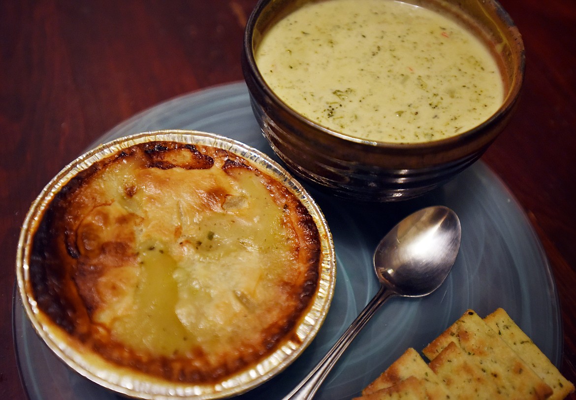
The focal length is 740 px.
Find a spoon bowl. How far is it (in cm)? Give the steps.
Position in the image: (419, 251)
Endpoints: (387, 287), (453, 211)
Span in pixels = sqrt((453 - 387)^2 + (287 - 211)^2) = 101 px
Actual span: about 4.8 cm
Distance = focal length * actual span / span in pixels = 740 * 4.8 / 101 = 35.2 cm
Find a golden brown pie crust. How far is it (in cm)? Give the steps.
Position in the image: (196, 286)
Endpoints: (32, 250), (318, 273)
Span in pixels = sqrt((318 - 32)^2 + (273 - 250)^2) = 287 px
Actual span: about 12.1 cm
Distance = focal length * actual span / span in pixels = 740 * 12.1 / 287 = 31.2 cm
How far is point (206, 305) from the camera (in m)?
0.30
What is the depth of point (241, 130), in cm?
39.6
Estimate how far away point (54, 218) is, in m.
0.31
